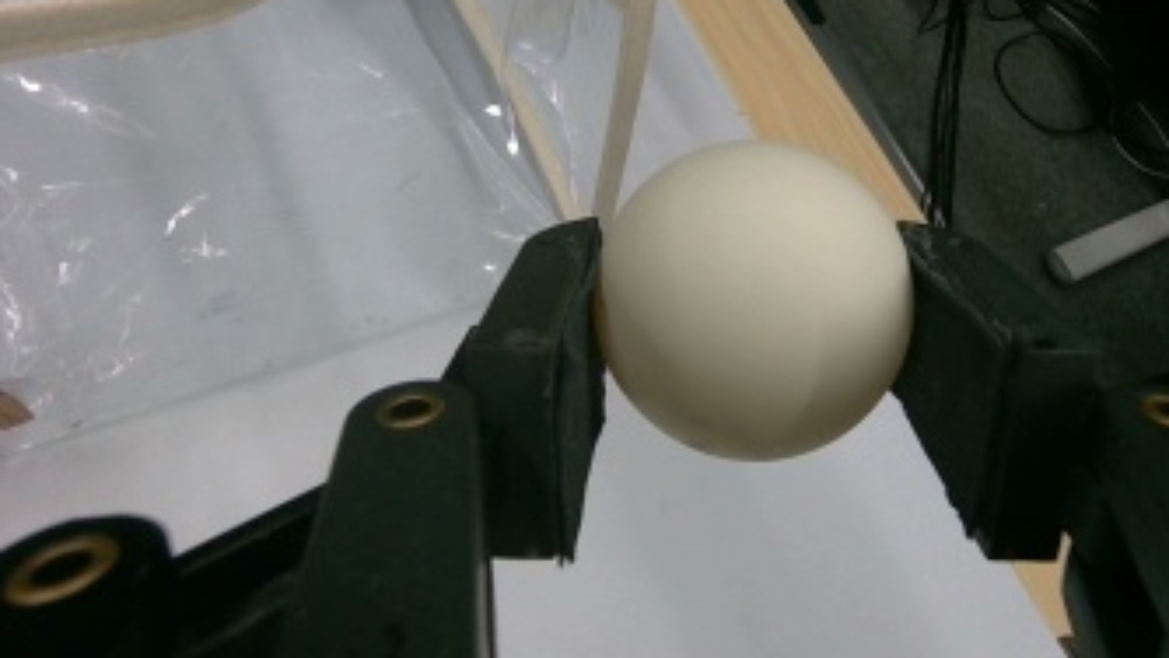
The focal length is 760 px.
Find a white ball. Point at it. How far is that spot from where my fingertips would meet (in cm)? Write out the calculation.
Where the fingertips would meet: at (744, 295), depth ≈ 11.2 cm
White ball: at (754, 281), depth ≈ 8.5 cm
Ahead = object depth - fingertip depth = 8.5 - 11.2 = -2.7 cm
Right of the fingertips ≈ -0.1 cm
Down from the fingertips ≈ -0.4 cm
Total distance = √(ahead² + right² + down²) = √((-2.7)² + (-0.1)² + (-0.4)²) = 2.7 cm
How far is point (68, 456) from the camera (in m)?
0.271
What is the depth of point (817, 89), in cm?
50.4
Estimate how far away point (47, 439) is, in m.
0.271
